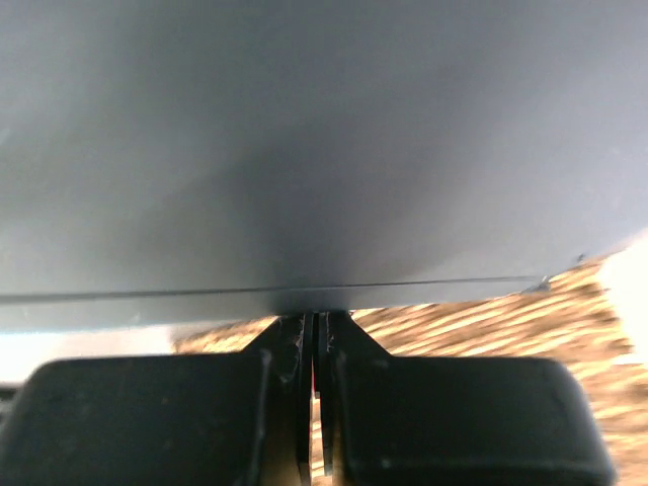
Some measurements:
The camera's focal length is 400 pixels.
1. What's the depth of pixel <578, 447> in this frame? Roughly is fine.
3 centimeters
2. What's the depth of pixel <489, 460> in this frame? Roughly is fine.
3 centimeters
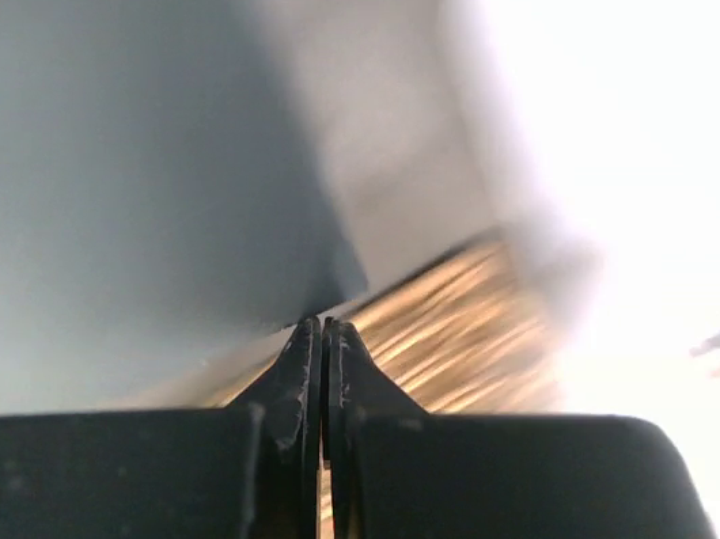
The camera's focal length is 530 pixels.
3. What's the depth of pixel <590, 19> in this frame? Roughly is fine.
16 centimeters
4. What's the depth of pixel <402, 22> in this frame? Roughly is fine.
14 centimeters
